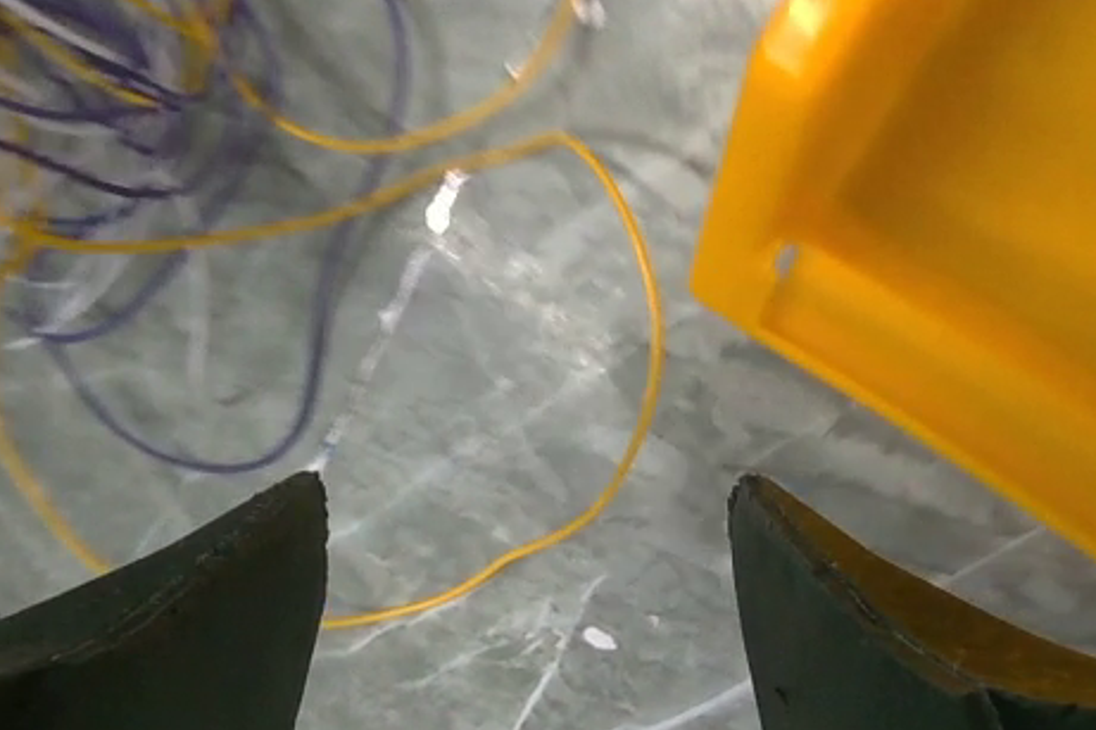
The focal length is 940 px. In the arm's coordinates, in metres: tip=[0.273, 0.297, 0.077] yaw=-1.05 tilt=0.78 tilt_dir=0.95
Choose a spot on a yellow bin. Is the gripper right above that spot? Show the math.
Yellow bin: at (1009, 196)
Going straight down, the gripper lands at: (652, 415)
Gap right in the image ≈ 0.069 m
Gap up in the image ≈ 0.048 m
Image right, in the arm's axes = (cos(yaw), sin(yaw)) = (cos(-1.05), sin(-1.05)) = (0.498, -0.867)
Image up, in the arm's axes = (-sin(yaw), cos(yaw)) = (0.867, 0.498)
Move = gap right * image right + gap up * image up = 0.069 * (0.498, -0.867) + 0.048 * (0.867, 0.498) = (0.076, -0.036) m
Target = tip + move = (0.273, 0.297) + (0.076, -0.036) = (0.349, 0.261) m
Distance to move = sqrt(0.076^2 + (-0.036)^2) = 0.084 m
Lined up (within 0.02 m)? 0.084 >= 0.02, so no
